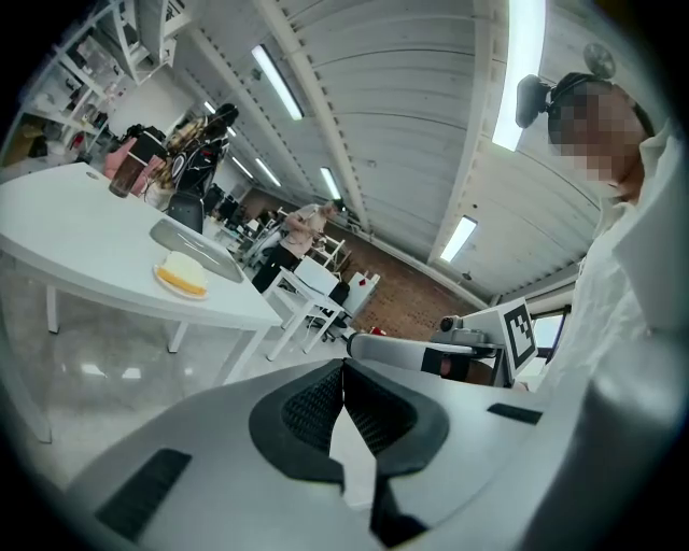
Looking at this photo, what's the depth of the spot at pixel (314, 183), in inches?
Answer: The depth of the spot at pixel (314, 183) is 168.5 in.
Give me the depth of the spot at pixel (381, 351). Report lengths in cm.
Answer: The z-distance from the camera to the spot at pixel (381, 351) is 12.7 cm.
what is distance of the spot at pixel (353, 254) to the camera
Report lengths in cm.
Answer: Relative to the camera, the spot at pixel (353, 254) sits at a depth of 454.0 cm.
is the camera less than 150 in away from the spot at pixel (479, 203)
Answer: Yes.
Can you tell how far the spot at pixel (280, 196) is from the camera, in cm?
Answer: The camera is separated from the spot at pixel (280, 196) by 532.3 cm.
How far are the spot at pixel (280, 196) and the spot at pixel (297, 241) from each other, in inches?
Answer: The straight-line distance between the spot at pixel (280, 196) and the spot at pixel (297, 241) is 179.6 in.
